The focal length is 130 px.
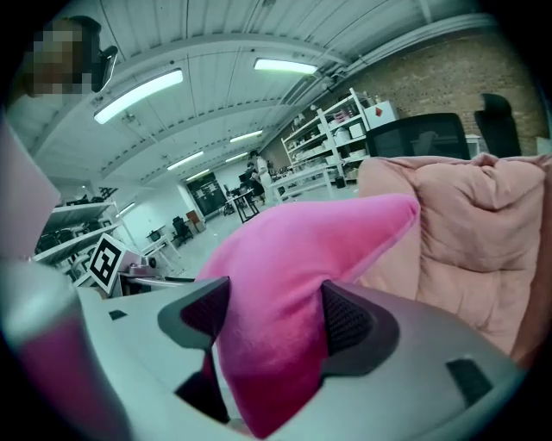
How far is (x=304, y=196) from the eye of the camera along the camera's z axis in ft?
11.845

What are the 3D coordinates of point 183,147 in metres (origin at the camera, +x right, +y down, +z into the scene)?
(-2.853, -2.123, 3.166)

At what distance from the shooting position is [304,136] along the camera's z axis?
355.7 centimetres

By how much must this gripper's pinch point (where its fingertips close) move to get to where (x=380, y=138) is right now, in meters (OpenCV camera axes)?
(0.514, -0.443, 0.372)

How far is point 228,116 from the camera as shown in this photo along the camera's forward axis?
9.336 feet

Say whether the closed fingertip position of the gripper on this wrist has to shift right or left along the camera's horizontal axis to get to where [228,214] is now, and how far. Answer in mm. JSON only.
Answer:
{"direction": "left", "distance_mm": 2337}

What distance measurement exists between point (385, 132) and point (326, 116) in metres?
3.024

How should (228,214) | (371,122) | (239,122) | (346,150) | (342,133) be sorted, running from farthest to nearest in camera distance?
(228,214)
(239,122)
(346,150)
(342,133)
(371,122)

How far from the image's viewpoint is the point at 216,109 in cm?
231.7

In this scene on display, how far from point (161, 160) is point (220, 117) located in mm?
2398

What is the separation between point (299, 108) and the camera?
340.1cm

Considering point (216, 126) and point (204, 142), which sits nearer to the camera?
point (216, 126)

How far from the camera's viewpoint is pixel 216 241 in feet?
10.083

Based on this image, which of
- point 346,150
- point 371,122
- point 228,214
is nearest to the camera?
point 371,122

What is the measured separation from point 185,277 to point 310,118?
503.8cm

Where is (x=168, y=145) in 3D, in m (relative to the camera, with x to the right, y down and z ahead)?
(-2.864, -1.912, 2.571)

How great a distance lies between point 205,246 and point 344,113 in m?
4.480

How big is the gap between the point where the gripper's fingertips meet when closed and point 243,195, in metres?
3.236

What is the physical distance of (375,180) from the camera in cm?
23.5

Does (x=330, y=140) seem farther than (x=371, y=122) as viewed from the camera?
Yes

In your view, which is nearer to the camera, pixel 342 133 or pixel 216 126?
pixel 342 133

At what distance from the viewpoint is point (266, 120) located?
13.089ft

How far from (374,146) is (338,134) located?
2.649 meters

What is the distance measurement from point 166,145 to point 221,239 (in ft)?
9.506

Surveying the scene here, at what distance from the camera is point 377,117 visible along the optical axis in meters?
1.618

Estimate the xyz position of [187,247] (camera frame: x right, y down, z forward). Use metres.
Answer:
(-2.895, 0.976, 3.665)
